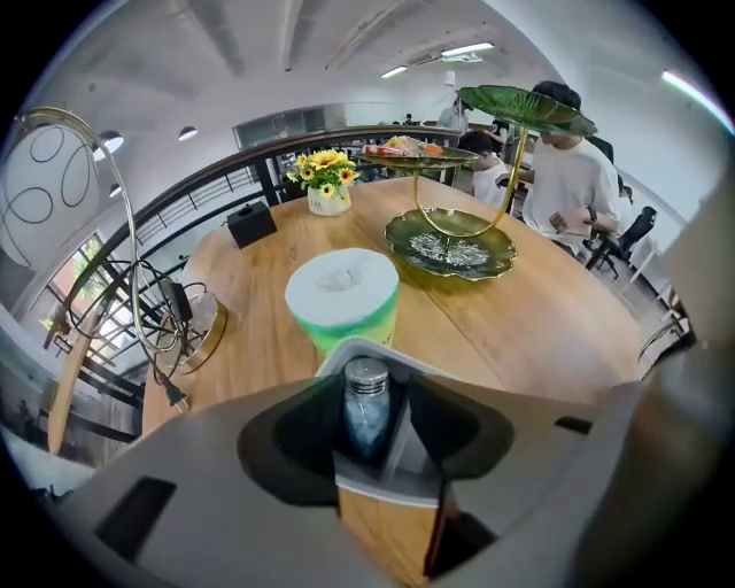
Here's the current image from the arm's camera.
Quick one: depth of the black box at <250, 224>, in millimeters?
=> 378 millimeters
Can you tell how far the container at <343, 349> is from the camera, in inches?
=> 4.8 inches
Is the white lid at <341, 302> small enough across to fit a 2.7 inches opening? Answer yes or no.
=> No
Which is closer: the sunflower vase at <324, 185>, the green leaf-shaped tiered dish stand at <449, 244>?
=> The green leaf-shaped tiered dish stand
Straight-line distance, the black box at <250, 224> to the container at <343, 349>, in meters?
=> 0.444 meters
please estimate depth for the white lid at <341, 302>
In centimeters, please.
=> 12.7 centimeters
